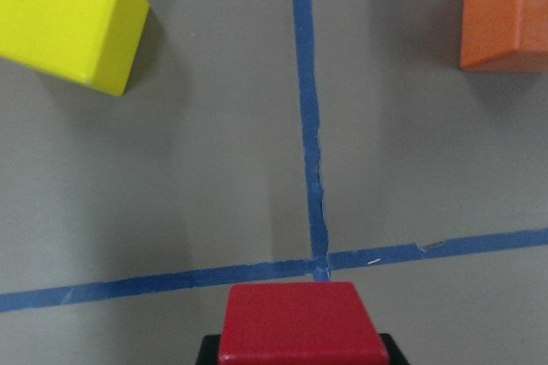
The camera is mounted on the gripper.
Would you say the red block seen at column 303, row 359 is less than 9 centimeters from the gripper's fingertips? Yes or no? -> yes
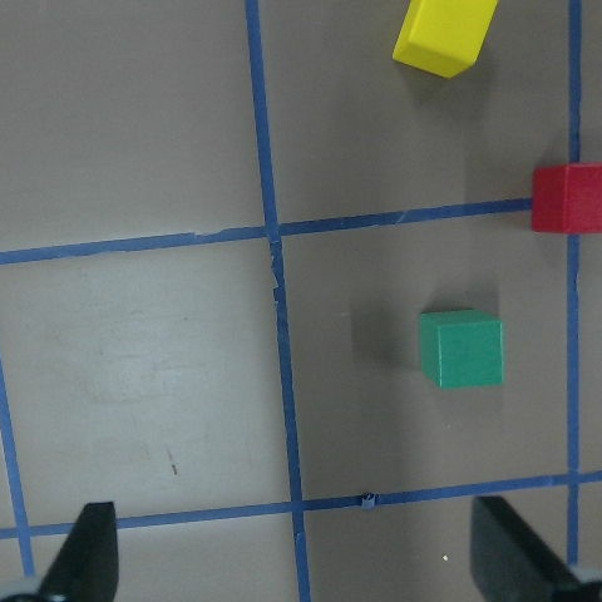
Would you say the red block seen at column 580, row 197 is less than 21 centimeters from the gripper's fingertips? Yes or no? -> no
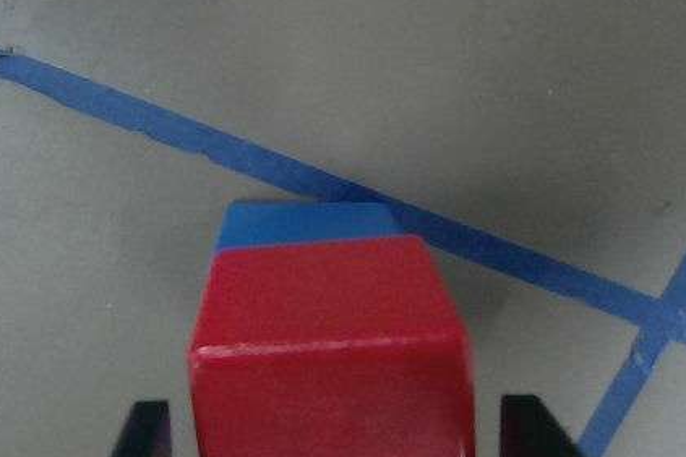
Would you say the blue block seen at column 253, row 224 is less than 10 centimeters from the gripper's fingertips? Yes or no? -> yes
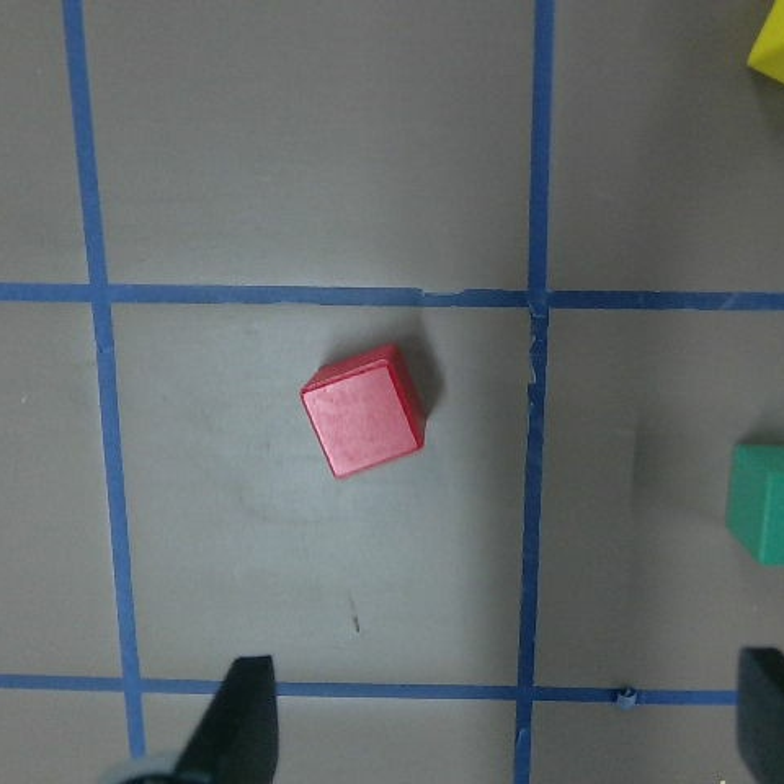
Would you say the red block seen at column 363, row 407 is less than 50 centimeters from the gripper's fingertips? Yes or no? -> yes
